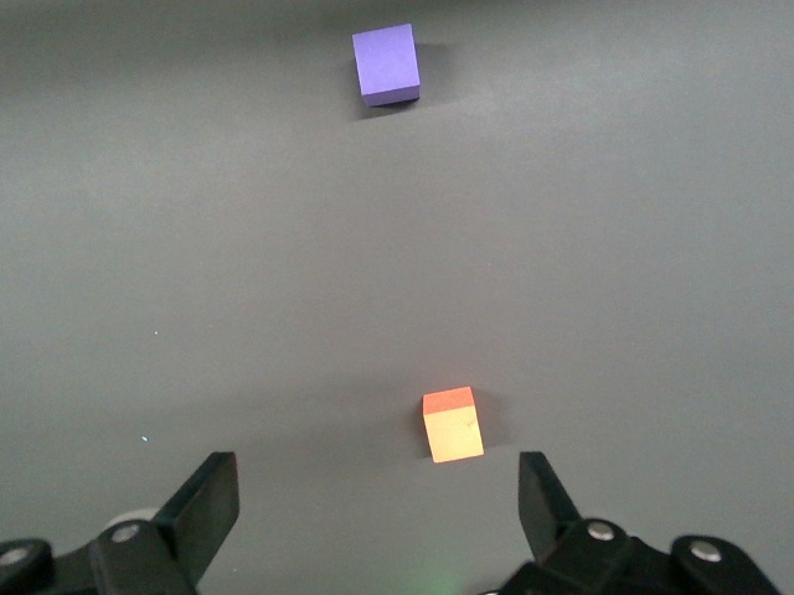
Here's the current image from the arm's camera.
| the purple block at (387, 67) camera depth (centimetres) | 49.1 |
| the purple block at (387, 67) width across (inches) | 2.4 |
